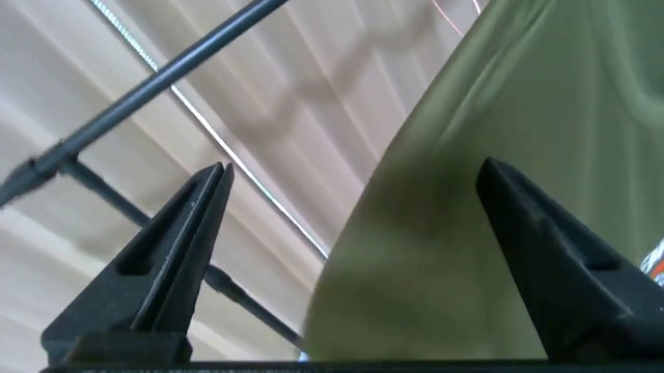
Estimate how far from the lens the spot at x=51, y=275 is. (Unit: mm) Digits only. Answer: 700
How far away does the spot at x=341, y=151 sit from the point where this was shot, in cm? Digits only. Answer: 76.5
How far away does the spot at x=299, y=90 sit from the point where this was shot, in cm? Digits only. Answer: 65.8
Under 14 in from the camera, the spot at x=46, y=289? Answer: No.
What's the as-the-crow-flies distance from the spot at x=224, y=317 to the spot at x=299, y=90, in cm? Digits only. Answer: 66.0
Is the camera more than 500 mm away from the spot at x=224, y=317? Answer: Yes.
